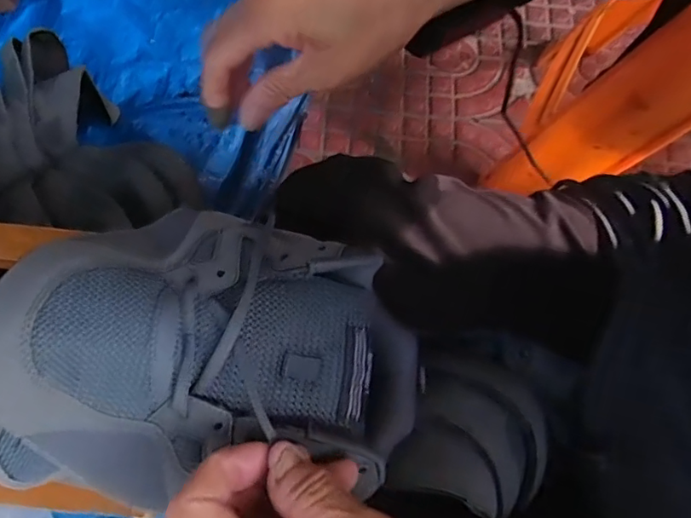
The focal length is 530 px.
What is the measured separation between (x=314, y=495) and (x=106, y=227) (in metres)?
0.524

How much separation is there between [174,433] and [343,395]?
81 mm

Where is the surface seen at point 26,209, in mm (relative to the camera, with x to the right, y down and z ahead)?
(-424, -65, 634)

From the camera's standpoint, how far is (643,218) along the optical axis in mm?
384

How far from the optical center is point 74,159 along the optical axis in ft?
2.155

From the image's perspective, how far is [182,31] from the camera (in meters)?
0.904

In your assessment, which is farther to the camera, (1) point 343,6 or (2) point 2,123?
(2) point 2,123

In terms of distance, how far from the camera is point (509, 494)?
318 mm

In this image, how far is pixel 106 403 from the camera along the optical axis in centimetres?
21.6

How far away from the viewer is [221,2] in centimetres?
96.5

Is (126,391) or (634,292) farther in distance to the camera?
(634,292)

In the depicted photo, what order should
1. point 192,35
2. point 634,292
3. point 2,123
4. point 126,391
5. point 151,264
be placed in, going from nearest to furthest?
point 126,391 → point 151,264 → point 634,292 → point 2,123 → point 192,35

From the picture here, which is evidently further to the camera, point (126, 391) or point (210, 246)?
point (210, 246)

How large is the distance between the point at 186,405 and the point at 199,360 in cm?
1.9

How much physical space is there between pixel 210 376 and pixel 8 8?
94.7cm

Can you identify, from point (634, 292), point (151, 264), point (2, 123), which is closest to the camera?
point (151, 264)

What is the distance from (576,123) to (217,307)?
54.5 centimetres

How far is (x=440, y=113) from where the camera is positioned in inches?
35.68

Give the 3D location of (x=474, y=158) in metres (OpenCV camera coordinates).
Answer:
(0.195, -0.164, 0.883)

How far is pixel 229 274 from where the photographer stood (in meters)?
0.239

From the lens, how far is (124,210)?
62.3 cm

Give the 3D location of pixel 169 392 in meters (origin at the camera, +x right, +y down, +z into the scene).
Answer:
(-0.078, 0.057, 0.223)

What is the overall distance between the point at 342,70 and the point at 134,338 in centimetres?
17.0
